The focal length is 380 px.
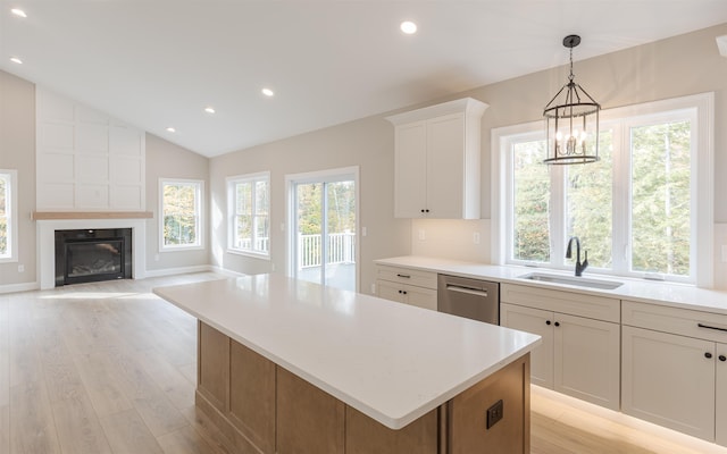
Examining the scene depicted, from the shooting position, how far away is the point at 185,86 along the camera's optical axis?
5.31 metres

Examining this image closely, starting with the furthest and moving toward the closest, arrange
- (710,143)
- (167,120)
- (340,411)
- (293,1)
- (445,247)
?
(167,120)
(445,247)
(293,1)
(710,143)
(340,411)

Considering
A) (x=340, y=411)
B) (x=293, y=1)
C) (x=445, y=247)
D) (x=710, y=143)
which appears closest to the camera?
(x=340, y=411)

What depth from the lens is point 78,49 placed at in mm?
4910

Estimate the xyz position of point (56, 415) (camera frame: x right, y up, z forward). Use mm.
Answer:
(-2128, -1310, 2623)

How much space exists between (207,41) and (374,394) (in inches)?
166

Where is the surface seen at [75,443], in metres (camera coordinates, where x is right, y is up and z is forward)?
(-1.77, -1.33, 2.33)

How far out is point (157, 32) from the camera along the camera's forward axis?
4.12 m

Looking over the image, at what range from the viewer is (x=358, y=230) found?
5.25 metres

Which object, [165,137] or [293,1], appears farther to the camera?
[165,137]

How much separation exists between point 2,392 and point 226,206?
215 inches

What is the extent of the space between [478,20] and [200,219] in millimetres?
7553

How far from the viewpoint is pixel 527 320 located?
9.48 ft

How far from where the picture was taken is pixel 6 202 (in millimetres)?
6457

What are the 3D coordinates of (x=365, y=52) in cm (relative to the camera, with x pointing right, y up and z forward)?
(2, 168, 364)

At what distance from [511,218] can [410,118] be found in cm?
146

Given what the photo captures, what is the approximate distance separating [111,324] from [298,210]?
3055 mm

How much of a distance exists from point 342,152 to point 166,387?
358 centimetres

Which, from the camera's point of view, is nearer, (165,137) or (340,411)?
(340,411)

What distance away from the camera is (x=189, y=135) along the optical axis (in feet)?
24.5

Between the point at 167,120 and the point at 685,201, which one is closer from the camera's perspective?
the point at 685,201

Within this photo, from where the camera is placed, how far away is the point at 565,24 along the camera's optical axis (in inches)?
110

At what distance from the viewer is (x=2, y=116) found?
20.7 ft
